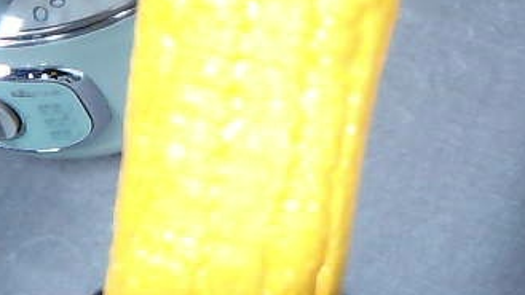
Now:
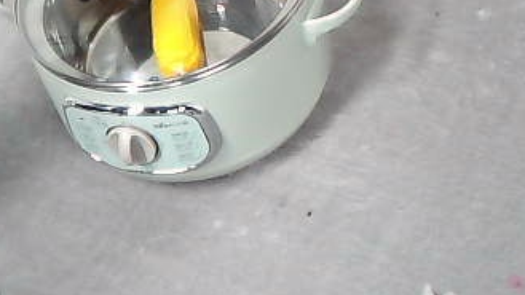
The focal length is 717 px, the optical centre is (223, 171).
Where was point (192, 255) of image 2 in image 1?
[78, 268]
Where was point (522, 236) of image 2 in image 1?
[498, 264]
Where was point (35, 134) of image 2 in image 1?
out of view
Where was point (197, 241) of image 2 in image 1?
[85, 248]
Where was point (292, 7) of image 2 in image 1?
out of view
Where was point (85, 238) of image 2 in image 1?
out of view
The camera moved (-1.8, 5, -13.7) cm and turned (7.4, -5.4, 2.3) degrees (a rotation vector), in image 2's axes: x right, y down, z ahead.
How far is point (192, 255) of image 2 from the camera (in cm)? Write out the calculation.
In image 1: (78, 268)
Lens distortion: small
With the camera's turn undone = (78, 268) rotated by (-7.4, 5.4, -2.3) degrees = (150, 367)
Disparity in y = 367 - 255 = 112 px
Pixels from centre = 367 - 171 = 196 px
Depth = (focal length × move down - pixels from centre × move ahead) / disparity = (717 × 5 - 196 × (-13.7)) / 112 = (3585 - (-2685.2)) / 112 = 6270.2 / 112 = 56.0 cm
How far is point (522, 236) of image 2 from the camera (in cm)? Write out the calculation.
In image 1: (498, 264)
Lens distortion: small
With the camera's turn undone = (498, 264) rotated by (-7.4, 5.4, -2.3) degrees = (593, 353)
Disparity in y = 353 - 236 = 117 px
Pixels from centre = 353 - 171 = 182 px
Depth = (focal length × move down - pixels from centre × move ahead) / disparity = (717 × 5 - 182 × (-13.7)) / 117 = (3585 - (-2493.4)) / 117 = 6078.4 / 117 = 52.0 cm
